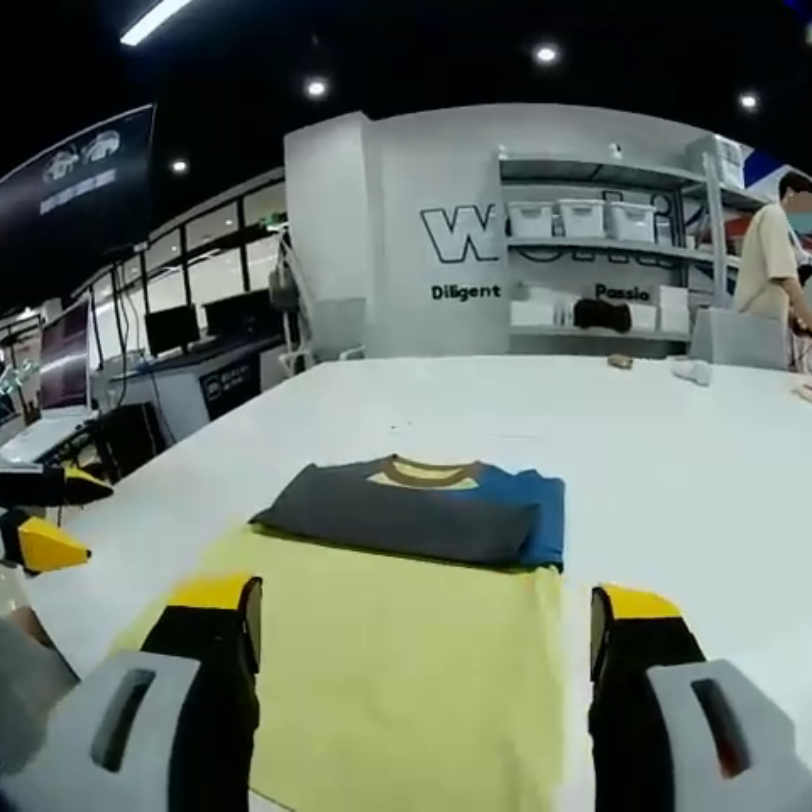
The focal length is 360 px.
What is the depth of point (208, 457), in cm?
58.2
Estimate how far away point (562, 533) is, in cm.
31.1
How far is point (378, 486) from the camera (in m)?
0.438
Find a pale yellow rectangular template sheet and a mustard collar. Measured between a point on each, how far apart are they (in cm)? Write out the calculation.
Pale yellow rectangular template sheet: at (400, 679), depth ≈ 20.2 cm
Mustard collar: at (427, 482), depth ≈ 43.9 cm
Offset in the image plane ≈ 10.8 cm
Depth offset = 43.9 − 20.2 = 23.7 cm
Straight-line distance = √(offset in the image plane² + depth offset²) = √(10.8² + 23.7²) = 26.0 cm
